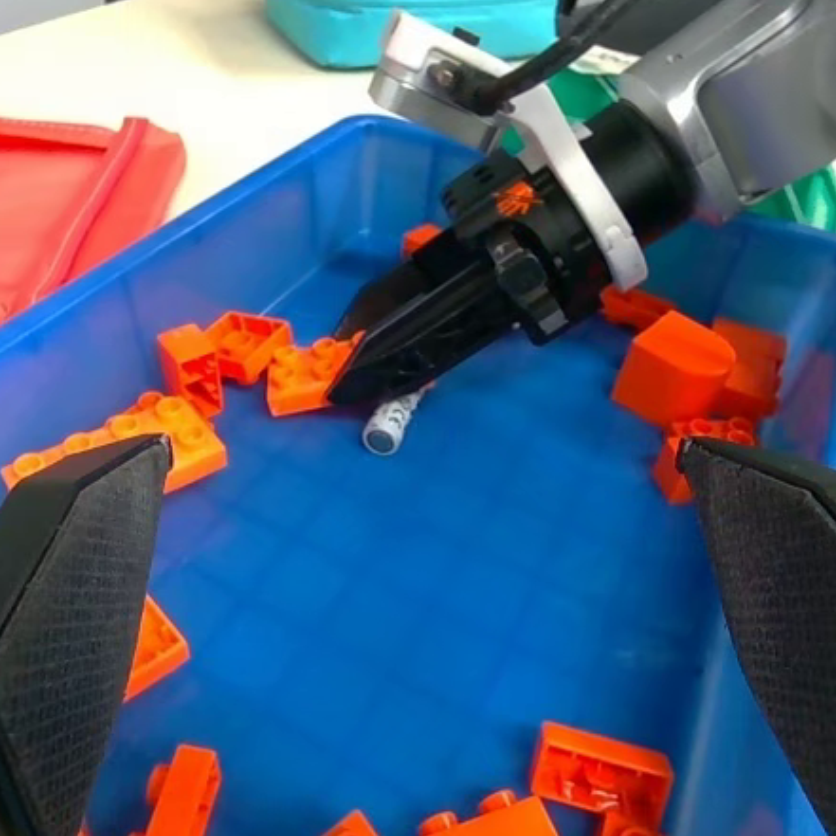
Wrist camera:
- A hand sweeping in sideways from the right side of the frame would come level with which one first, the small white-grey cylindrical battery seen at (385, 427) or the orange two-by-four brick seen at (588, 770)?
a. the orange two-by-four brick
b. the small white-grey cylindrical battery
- a
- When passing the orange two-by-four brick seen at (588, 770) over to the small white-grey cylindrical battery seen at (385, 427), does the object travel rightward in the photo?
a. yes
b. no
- b
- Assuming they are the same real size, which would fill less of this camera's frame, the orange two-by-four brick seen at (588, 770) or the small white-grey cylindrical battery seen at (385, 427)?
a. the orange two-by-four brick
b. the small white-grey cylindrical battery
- b
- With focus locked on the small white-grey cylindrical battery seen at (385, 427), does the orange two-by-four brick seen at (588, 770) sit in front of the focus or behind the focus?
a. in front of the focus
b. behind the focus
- a
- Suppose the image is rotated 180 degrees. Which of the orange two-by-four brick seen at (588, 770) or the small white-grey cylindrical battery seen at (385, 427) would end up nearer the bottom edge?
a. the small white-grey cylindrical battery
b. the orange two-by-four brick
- a
